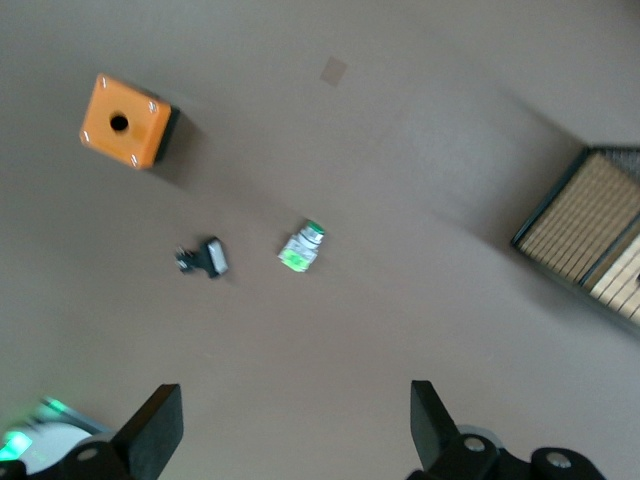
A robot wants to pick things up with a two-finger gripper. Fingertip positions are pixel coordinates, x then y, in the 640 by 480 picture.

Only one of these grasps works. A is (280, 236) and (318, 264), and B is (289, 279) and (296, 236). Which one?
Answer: A

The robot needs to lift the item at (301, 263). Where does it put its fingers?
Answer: [[286, 231], [322, 257]]

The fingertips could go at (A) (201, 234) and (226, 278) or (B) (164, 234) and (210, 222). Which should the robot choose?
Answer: A

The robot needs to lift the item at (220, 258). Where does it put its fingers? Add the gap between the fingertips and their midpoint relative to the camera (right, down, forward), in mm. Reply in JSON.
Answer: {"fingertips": [[204, 228], [223, 283]], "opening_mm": 82, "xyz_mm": [-148, 16, 528]}

